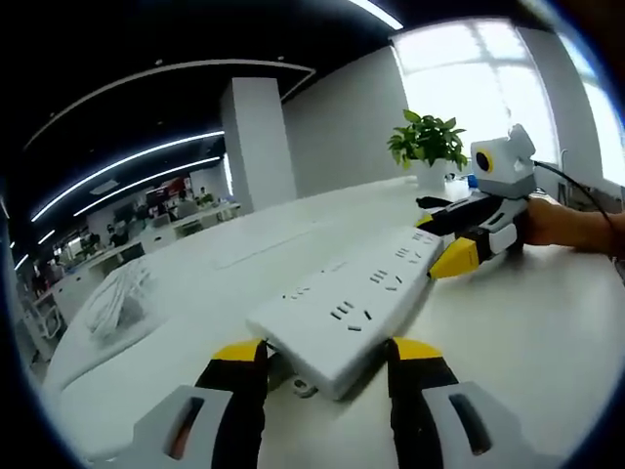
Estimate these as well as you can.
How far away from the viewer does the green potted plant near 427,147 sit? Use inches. About 27.6 in from the camera.
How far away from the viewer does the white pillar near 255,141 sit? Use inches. About 91.3 in from the camera.
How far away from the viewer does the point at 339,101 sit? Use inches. About 93.8 in from the camera.
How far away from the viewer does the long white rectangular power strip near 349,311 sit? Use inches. About 4.6 in from the camera.
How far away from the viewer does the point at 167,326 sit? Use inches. About 6.5 in from the camera.
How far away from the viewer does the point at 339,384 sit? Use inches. About 3.2 in from the camera.
